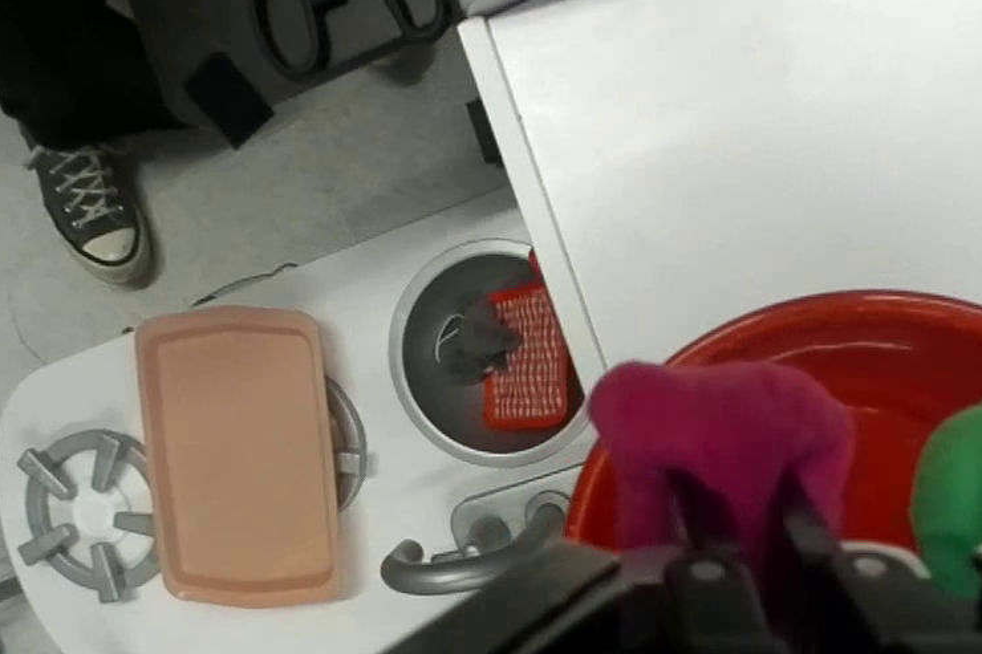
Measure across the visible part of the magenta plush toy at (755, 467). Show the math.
Physical size: about 4.2 cm
Opposite edges: (613, 467), (849, 467)
Apparent size = 849 - 613 = 236 px
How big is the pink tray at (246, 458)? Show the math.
Physical size: about 23.0 cm
Opposite edges: (229, 307), (258, 608)
Apparent size = sqrt((258 - 229)^2 + (608 - 307)^2) = 302 px
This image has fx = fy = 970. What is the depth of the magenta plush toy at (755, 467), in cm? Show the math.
Distance = focal length * physical size / apparent size = 970 * 4.2 / 236 = 17.3 cm
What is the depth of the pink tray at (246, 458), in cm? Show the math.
Distance = focal length * physical size / apparent size = 970 * 23.0 / 302 = 73.9 cm
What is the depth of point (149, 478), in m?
0.74
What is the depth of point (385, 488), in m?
0.74
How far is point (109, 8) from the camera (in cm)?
96.4
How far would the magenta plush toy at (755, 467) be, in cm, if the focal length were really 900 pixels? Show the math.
Distance = focal length * physical size / apparent size = 900 * 4.2 / 236 = 16.0 cm
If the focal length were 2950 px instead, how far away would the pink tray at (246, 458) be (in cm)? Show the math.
Distance = focal length * physical size / apparent size = 2950 * 23.0 / 302 = 224.7 cm
